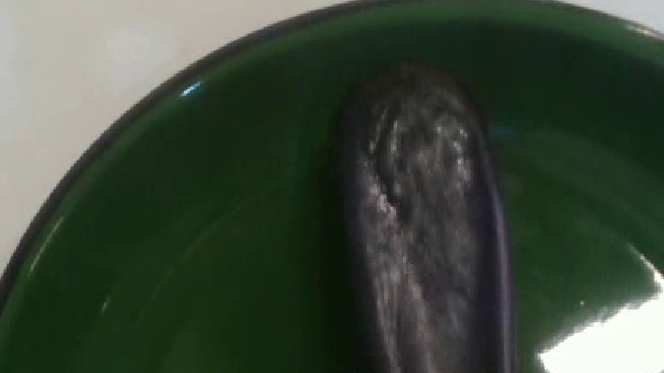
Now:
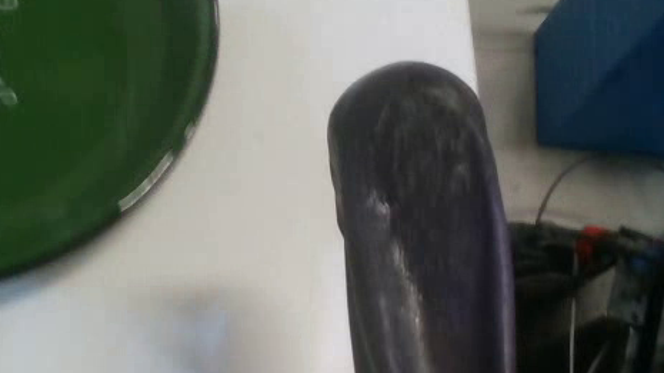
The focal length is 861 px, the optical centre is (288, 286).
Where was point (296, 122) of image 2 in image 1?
out of view
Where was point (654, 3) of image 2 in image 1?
out of view
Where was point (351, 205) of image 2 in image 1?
moved
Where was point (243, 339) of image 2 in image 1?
out of view
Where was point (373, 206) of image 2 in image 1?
moved
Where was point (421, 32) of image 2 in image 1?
out of view
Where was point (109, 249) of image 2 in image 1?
out of view
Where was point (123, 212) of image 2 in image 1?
out of view
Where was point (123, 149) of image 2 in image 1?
out of view
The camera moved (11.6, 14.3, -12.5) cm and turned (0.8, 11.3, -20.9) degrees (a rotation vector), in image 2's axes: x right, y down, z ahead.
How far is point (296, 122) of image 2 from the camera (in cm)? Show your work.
In image 1: out of view, so can't triangulate
Depth ~ 36.7 cm
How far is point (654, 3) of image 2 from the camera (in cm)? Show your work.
In image 1: out of view, so can't triangulate
Depth ~ 103.8 cm
